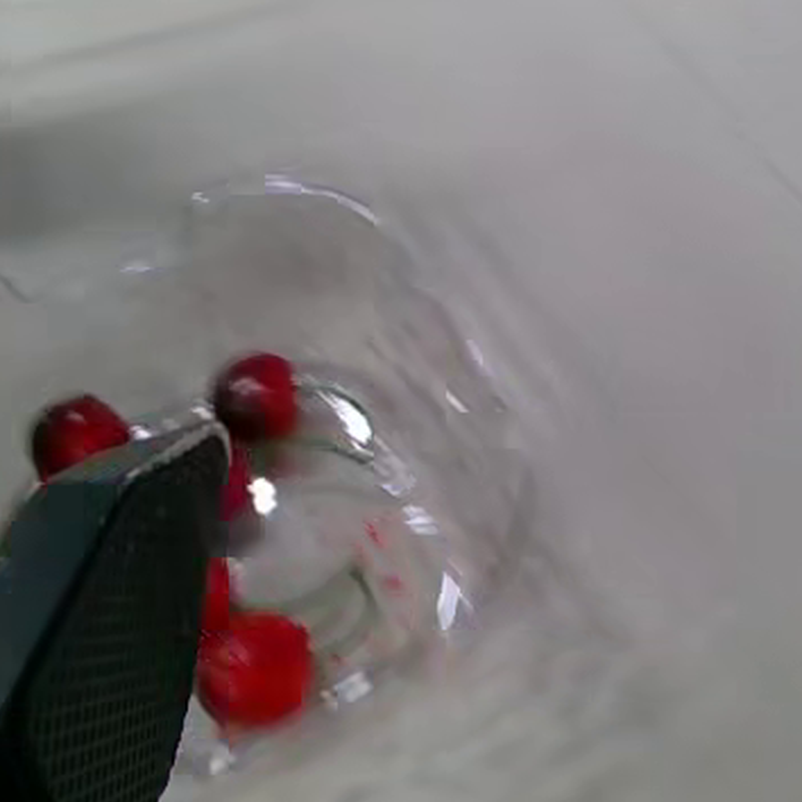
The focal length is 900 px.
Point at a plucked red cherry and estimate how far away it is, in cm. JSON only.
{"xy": [75, 427], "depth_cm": 27.0}
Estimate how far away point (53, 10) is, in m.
0.43
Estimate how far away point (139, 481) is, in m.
0.08
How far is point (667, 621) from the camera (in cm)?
26.5
